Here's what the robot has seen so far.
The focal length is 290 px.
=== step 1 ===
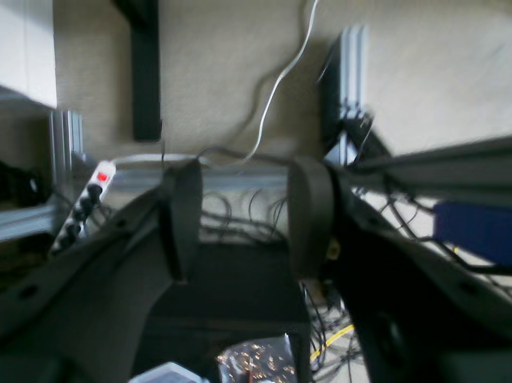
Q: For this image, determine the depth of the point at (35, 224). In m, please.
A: 0.754
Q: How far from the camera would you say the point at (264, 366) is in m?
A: 0.373
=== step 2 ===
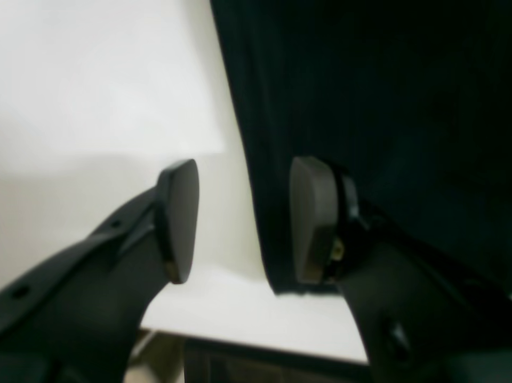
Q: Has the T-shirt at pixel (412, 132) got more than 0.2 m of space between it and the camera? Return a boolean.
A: false
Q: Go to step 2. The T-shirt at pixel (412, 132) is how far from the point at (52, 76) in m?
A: 0.223
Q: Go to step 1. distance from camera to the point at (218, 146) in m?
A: 0.853
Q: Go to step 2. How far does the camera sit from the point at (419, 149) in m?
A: 0.133
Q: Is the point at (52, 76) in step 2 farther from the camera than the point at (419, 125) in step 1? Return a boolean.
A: false
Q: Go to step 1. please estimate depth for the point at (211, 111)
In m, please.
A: 0.847
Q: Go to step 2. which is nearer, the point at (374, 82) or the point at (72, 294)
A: point at (72, 294)
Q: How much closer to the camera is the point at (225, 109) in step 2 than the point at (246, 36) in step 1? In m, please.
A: 0.662
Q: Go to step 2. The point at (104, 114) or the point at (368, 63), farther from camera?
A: point at (104, 114)
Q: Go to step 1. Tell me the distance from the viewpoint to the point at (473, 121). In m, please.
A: 0.814
